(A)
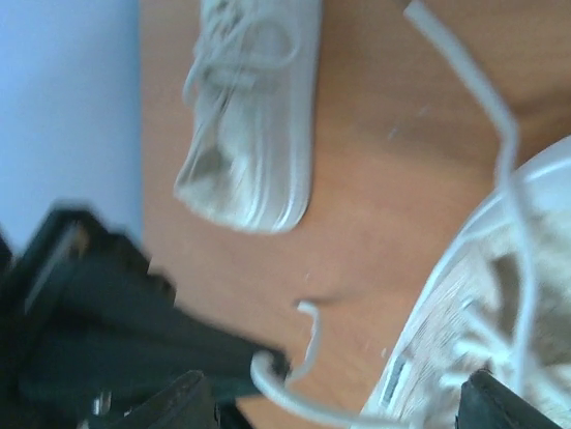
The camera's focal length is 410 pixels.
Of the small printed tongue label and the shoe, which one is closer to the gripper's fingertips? The small printed tongue label
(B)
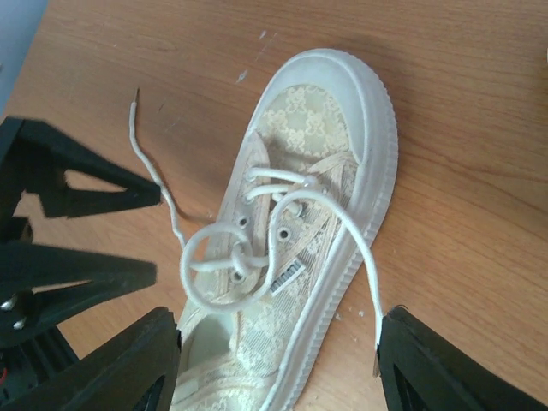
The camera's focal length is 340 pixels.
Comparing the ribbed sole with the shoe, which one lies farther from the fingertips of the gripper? The ribbed sole
